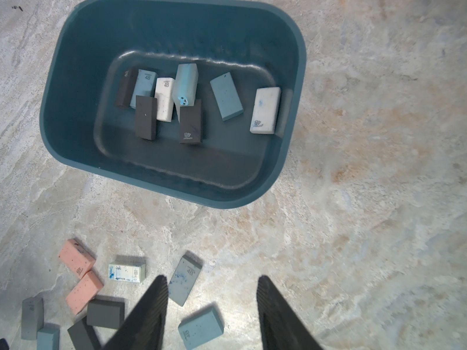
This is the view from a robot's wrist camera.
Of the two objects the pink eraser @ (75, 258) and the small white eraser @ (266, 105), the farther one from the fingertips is the pink eraser.
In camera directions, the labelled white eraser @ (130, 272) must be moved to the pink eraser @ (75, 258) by 3.0 inches left, 0.3 inches up and 0.7 inches forward.
